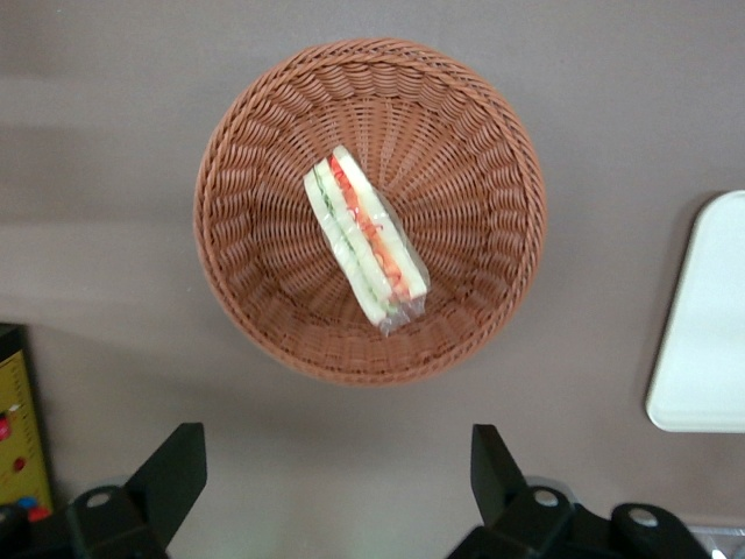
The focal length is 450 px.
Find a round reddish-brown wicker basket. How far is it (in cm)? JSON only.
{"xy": [256, 315], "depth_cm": 41.6}
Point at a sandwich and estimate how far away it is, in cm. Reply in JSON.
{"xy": [364, 250], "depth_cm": 33.6}
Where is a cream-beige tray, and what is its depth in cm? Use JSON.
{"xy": [710, 326], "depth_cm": 46.8}
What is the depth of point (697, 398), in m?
0.498
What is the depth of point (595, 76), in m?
0.388
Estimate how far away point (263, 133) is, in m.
0.377
